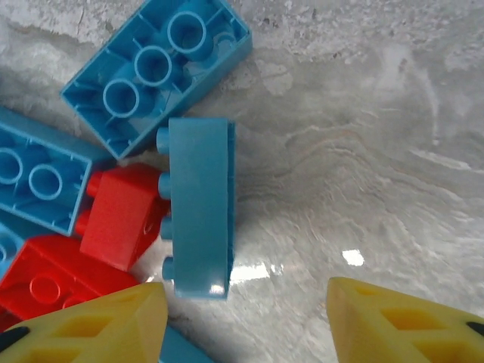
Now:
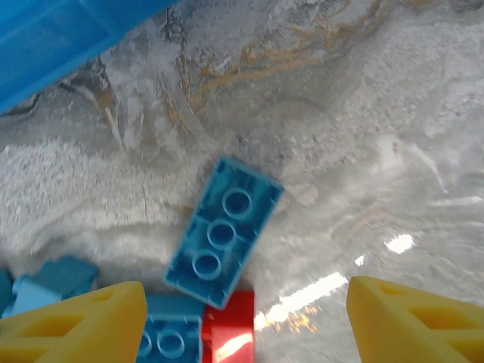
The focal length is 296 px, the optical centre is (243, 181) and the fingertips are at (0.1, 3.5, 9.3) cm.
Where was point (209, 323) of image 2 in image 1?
[100, 173]
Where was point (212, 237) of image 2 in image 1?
[140, 67]
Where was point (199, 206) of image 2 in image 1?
[136, 16]
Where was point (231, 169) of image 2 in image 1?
out of view
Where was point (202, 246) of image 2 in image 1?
[124, 74]
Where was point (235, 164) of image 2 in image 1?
out of view
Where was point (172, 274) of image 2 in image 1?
[74, 95]
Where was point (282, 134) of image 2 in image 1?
out of view
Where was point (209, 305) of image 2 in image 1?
[107, 152]
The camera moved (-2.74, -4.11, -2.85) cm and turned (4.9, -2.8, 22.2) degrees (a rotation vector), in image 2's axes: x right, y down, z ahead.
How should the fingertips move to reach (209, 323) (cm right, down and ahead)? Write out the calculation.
Match in image 1: (100, 173)
Lens distortion: small
Without the rotation = (100, 173) rotated by (-4.9, 2.8, -22.2) degrees = (128, 249)
Parallax in x = 128 - 209 = -81 px
Pixels from centre = 128 - 243 = -115 px
Depth = (focal length * move right - pixels from centre * move ahead) / parallax = (296 * (-2.74) - (-115) * (-2.85)) / (-81) = (-811.04 - 327.75) / (-81) = -1138.79 / (-81) = 14.1 cm
Right of the camera = (x - centre x) * depth / focal length = (209 - 243) * 14.1 / 296 = -1.6 cm
Down from the camera = (y - centre y) * depth / focal length = (323 - 181) * 14.1 / 296 = 6.8 cm
Offset = (right, down, depth) - fingertips = (-1.6, 6.8, 14.1) - (0.1, 3.5, 9.3) = (-1.7, 3.3, 4.8) cm
Between the fingers? no
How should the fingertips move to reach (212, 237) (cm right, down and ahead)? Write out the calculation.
Match in image 1: (140, 67)
Lens distortion: small
Without the rotation = (140, 67) rotated by (-4.9, 2.8, -22.2) degrees = (129, 139)
Parallax in y = 139 - 237 = -98 px
Pixels from centre = 139 - 181 = -42 px
Depth = (focal length * move down - pixels from centre * move ahead) / parallax = (296 * (-4.11) - (-42) * (-2.85)) / (-98) = (-1216.56 - 119.7) / (-98) = -1336.26 / (-98) = 13.6 cm
Right of the camera = (x - centre x) * depth / focal length = (212 - 243) * 13.6 / 296 = -1.4 cm
Down from the camera = (y - centre y) * depth / focal length = (237 - 181) * 13.6 / 296 = 2.6 cm
Offset = (right, down, depth) - fingertips = (-1.4, 2.6, 13.6) - (0.1, 3.5, 9.3) = (-1.5, -0.9, 4.3) cm
Between the fingers? no
